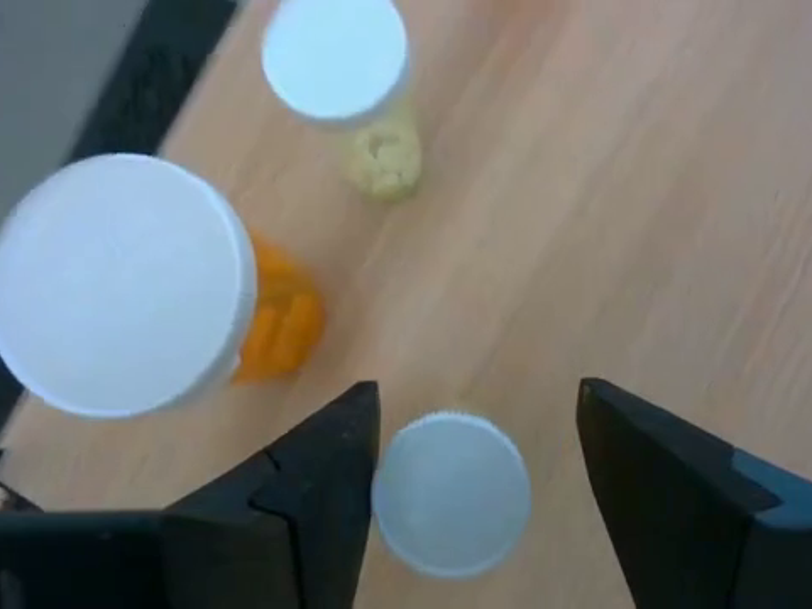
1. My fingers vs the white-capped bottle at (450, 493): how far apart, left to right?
Left 0.6 cm.
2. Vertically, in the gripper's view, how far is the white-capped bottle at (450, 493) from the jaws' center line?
Down 0.8 cm.
